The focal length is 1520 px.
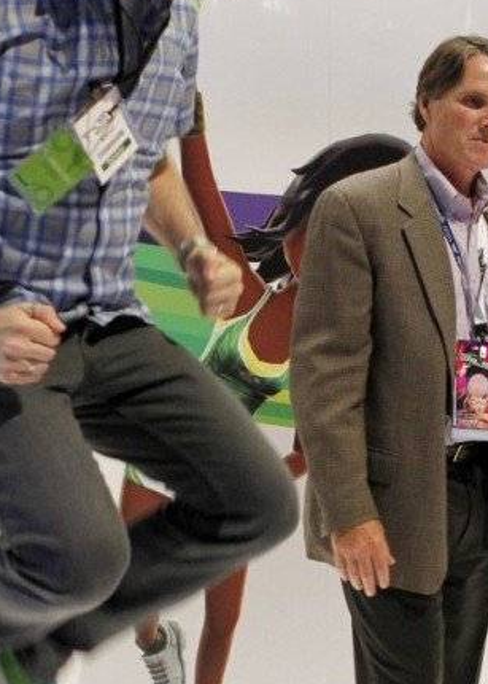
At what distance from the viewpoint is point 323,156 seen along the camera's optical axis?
3790 millimetres

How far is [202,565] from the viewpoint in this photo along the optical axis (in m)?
2.35

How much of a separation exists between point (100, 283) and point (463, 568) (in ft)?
4.23

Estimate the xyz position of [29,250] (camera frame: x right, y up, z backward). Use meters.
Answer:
(-0.30, 0.13, -2.21)

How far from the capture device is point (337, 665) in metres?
3.89

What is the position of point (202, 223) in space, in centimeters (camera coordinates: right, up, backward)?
(-7, 20, -263)

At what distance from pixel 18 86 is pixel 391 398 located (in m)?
1.15

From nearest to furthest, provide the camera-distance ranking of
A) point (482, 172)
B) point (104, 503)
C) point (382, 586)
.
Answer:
point (104, 503) < point (382, 586) < point (482, 172)

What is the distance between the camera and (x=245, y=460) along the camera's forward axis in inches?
91.2

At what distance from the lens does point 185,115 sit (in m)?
2.41

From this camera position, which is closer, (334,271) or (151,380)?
(151,380)

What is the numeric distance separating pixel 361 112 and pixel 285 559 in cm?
114

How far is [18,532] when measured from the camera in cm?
220

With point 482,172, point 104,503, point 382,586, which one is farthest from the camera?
point 482,172

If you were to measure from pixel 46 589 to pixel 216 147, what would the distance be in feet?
5.77

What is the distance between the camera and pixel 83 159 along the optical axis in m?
2.13

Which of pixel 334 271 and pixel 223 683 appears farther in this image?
pixel 223 683

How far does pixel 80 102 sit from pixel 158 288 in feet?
4.53

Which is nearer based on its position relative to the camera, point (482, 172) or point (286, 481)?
point (286, 481)

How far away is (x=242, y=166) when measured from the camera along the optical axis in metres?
3.75

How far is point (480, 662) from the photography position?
334 centimetres

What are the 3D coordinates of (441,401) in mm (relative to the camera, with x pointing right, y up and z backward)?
(395, -119, -3037)

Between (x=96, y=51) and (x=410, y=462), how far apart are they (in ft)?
3.84
